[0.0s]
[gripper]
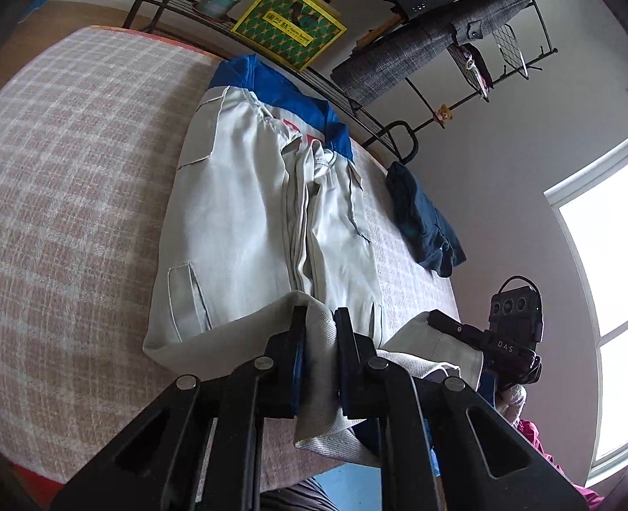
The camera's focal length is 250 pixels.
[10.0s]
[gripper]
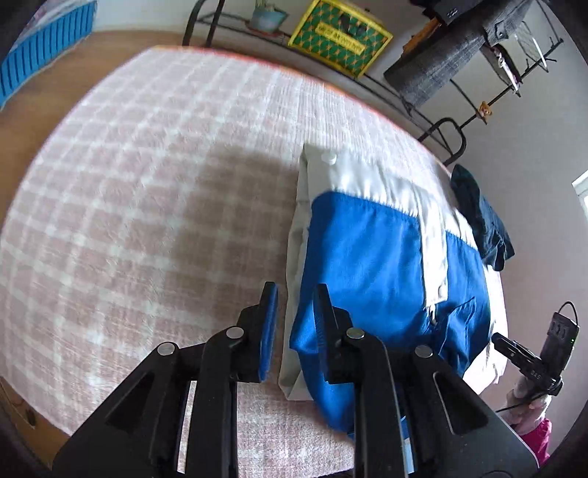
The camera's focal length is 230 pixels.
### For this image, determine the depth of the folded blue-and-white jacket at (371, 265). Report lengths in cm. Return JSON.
{"value_cm": 17.8}

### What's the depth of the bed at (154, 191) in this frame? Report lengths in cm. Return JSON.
{"value_cm": 19.7}

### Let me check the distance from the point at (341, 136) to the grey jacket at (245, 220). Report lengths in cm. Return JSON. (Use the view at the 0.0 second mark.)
{"value_cm": 31.4}

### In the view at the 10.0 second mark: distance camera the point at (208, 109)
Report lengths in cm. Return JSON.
{"value_cm": 26.2}

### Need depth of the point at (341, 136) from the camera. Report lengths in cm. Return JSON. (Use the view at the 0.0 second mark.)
{"value_cm": 45.5}

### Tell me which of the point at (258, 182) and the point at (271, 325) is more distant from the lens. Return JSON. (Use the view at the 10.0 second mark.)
{"value": "point at (258, 182)"}

